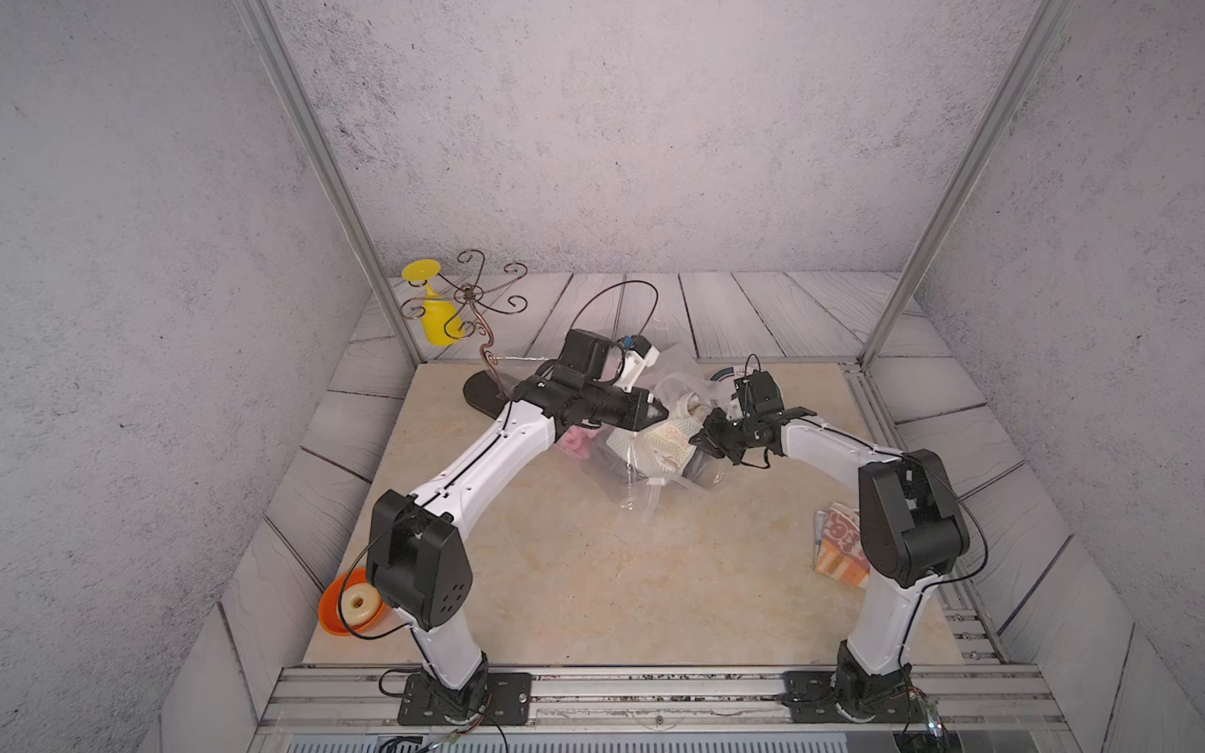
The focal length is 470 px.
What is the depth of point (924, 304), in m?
1.05
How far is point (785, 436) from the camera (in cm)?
69.6
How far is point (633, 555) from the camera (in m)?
0.90
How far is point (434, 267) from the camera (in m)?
0.94
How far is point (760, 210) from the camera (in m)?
0.97
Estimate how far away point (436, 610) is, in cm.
46.7
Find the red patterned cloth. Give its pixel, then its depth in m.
(838, 553), 0.872 m
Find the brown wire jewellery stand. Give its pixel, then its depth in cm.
(464, 322), 85.7 cm
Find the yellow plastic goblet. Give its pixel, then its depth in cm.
(443, 323), 85.0 cm
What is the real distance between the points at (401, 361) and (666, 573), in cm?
84.5
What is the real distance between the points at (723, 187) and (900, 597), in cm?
75.9
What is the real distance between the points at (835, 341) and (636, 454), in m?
0.71
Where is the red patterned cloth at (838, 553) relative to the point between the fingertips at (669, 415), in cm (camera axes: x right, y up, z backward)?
32.1, -25.7, -8.2
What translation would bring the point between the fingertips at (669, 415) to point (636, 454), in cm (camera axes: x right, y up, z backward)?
-5.3, -7.0, -4.0
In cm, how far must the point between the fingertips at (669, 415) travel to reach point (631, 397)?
10.3
